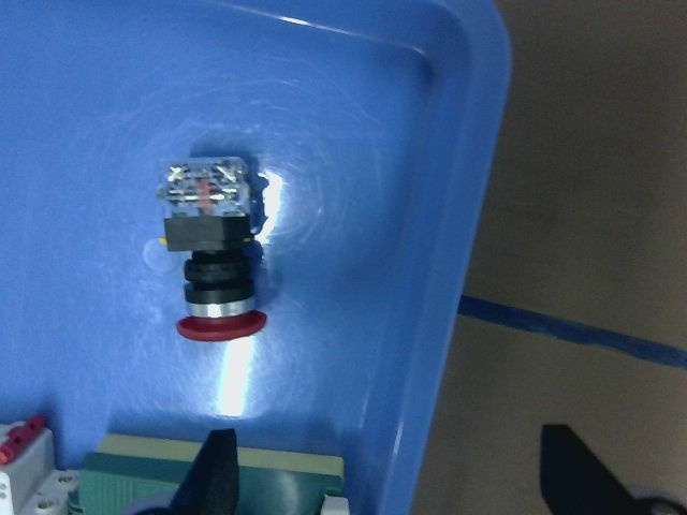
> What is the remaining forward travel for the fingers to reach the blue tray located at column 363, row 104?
Still 61 mm.
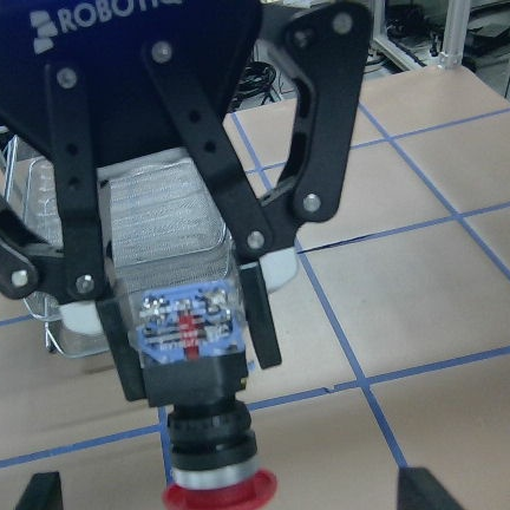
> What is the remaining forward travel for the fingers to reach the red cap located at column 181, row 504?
Still 103 mm.
